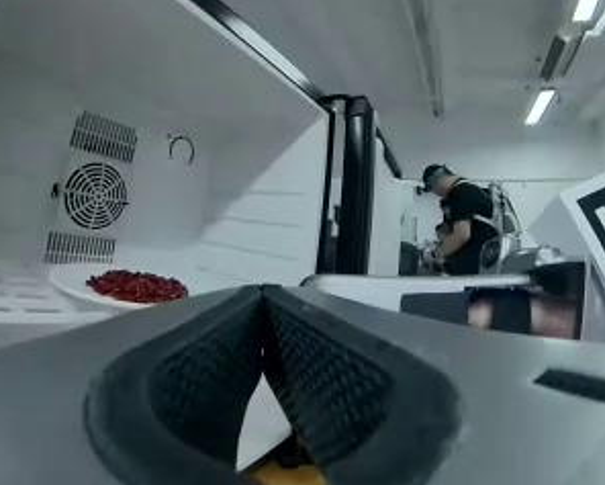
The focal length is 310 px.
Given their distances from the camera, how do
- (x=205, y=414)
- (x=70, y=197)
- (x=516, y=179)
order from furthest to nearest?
(x=516, y=179), (x=70, y=197), (x=205, y=414)

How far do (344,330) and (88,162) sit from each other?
1.130ft

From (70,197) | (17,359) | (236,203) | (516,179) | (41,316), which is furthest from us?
(516,179)

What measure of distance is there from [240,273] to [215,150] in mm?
187

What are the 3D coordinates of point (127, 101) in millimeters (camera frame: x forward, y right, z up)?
(317, -219, 167)

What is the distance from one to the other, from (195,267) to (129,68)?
296mm

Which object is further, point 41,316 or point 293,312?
point 41,316

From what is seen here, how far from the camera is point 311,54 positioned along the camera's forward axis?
326.3 centimetres

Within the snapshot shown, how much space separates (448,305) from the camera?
0.423 feet

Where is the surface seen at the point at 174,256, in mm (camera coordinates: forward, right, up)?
(433, -182, -27)

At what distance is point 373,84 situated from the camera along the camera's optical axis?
12.801ft

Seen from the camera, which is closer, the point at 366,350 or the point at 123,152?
the point at 366,350

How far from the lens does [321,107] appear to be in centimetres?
35.9

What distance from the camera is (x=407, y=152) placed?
4932 mm

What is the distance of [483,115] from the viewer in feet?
14.62

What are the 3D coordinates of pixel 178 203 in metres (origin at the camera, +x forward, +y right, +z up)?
(0.425, -0.178, 0.050)

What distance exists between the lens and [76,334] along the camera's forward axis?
74 millimetres

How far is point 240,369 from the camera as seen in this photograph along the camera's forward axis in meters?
0.11

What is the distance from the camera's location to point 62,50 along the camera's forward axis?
191 millimetres

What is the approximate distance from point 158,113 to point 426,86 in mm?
4458

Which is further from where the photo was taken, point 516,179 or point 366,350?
point 516,179

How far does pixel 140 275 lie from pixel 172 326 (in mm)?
225
